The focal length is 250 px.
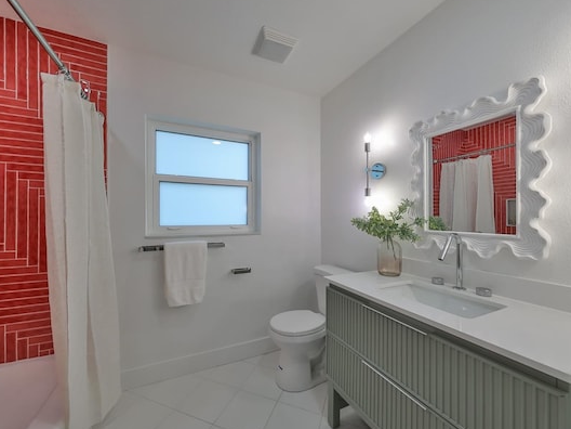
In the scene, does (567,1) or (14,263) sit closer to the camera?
(567,1)

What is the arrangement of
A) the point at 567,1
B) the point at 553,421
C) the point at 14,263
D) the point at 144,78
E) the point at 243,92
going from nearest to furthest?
the point at 553,421 → the point at 567,1 → the point at 14,263 → the point at 144,78 → the point at 243,92

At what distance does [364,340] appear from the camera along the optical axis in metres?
1.23

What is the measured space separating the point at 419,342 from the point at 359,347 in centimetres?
38

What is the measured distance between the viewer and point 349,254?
207 cm

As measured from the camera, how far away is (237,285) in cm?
208

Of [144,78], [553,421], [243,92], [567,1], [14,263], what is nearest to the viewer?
[553,421]

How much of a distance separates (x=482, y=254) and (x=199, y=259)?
1726 millimetres

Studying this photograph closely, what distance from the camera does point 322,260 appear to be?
2409 mm

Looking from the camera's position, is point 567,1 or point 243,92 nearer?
point 567,1

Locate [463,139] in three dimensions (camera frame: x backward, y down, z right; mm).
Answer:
(-1322, -391, 925)

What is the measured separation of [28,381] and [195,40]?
223 cm

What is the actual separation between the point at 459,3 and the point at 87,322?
2.54 m

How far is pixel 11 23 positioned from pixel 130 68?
621 millimetres

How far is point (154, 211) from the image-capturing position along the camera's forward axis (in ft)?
6.23

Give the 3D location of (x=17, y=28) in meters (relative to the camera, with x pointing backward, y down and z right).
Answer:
(-1.48, -1.12, -1.61)

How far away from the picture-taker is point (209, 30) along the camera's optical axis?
5.16ft

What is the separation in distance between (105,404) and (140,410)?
0.26 metres

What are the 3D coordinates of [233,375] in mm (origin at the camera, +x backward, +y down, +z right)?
(-1884, 1211, -397)

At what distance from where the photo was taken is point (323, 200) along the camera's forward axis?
2.41 m

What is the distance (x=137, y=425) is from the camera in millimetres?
1417

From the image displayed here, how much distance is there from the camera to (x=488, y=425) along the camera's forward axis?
2.47ft

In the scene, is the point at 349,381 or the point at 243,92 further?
the point at 243,92
